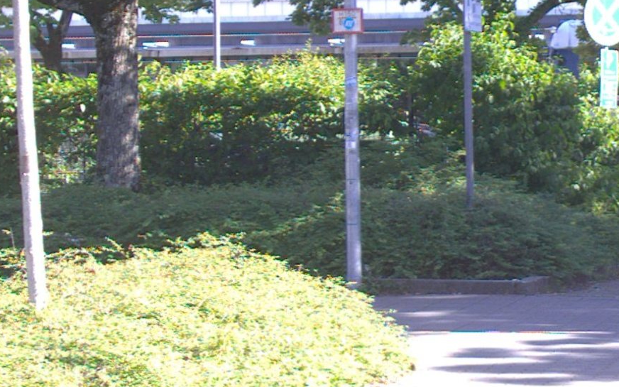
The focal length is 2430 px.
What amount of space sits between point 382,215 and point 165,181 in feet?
10.5

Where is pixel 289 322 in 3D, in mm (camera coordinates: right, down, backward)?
(-110, 698, -13275)

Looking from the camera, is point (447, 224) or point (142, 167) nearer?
point (447, 224)

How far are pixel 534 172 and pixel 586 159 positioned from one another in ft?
3.54

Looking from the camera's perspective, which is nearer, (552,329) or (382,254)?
(552,329)

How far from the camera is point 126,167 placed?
2217 centimetres

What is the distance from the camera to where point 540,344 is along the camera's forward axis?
15767 mm

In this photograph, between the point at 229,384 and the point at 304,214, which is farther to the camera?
the point at 304,214

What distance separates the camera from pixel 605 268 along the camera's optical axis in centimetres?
2093

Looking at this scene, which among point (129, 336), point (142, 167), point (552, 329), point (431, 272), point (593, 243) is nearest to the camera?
point (129, 336)

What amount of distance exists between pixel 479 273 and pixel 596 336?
3159mm

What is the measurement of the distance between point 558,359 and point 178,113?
9.00 metres

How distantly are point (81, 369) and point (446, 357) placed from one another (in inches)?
154

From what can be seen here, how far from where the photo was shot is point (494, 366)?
14770mm

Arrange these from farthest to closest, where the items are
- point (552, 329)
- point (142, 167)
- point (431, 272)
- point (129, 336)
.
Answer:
point (142, 167), point (431, 272), point (552, 329), point (129, 336)

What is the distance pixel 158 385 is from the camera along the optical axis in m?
11.4

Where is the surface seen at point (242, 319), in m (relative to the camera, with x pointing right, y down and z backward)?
(-0.35, 0.66, -12.92)

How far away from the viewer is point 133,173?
22163mm

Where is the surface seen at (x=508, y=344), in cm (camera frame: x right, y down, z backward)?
(129, 97, -1573)

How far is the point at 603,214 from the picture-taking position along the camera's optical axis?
73.7 ft

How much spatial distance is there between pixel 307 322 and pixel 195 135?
1006 centimetres

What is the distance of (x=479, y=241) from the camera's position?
63.7 feet

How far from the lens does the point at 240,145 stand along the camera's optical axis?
23.1 metres
